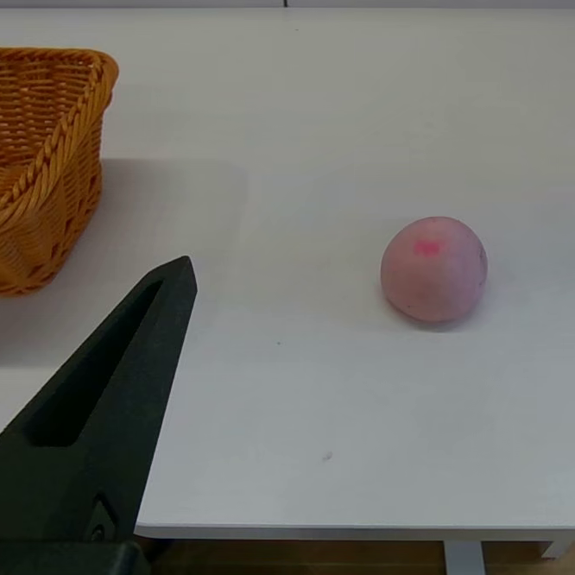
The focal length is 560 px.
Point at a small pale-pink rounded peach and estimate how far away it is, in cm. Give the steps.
Location: (432, 262)
Edges: (381, 269), (486, 269)
Apparent span = 486 - 381 = 105 px
Real span: about 5.6 cm
Distance = focal length * real span / apparent span = 560 * 5.6 / 105 = 29.9 cm
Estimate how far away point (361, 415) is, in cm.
26.5
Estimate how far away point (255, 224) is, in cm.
36.0
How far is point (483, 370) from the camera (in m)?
0.283
